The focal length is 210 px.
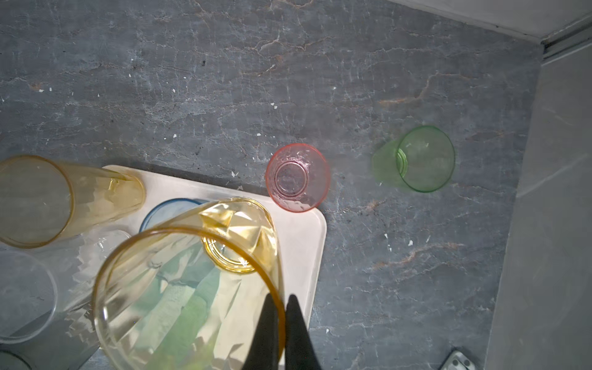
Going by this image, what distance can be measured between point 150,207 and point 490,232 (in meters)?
0.60

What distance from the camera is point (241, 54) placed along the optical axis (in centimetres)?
34.7

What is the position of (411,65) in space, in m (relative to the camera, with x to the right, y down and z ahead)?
(0.228, -0.198, 0.366)

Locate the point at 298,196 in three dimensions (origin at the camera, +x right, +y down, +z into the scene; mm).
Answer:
(26, 18, 354)

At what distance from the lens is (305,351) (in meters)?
0.06

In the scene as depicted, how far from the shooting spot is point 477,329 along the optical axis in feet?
1.25

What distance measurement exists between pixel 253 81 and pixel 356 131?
0.19 meters

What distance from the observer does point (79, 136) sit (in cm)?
33.4

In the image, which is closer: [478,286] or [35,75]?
[35,75]

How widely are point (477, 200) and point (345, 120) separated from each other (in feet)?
0.92

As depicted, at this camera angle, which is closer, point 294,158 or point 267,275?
point 267,275

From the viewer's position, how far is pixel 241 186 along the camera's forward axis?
1.148 ft

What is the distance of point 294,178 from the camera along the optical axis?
35.5cm

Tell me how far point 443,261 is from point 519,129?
0.27 m

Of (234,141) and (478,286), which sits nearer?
(234,141)

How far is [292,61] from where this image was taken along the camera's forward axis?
35.3cm

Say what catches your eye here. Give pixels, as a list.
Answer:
- yellow glass (179, 288)
- pink glass (296, 177)

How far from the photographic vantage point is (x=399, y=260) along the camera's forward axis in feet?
1.21
